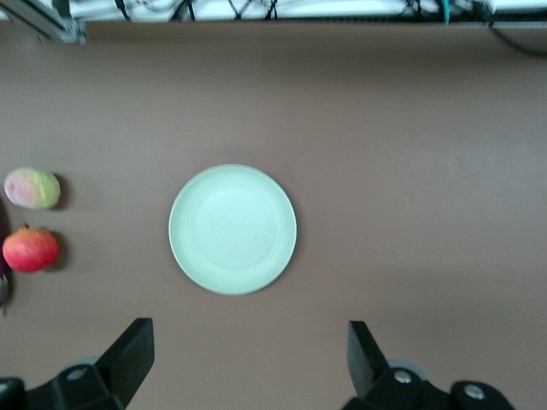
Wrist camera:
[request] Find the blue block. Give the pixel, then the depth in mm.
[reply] I don't see any blue block in this image.
[request] Any green plate in view? (yes/no)
[reply] yes
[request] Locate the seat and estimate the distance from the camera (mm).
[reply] The camera can't see the seat from here.
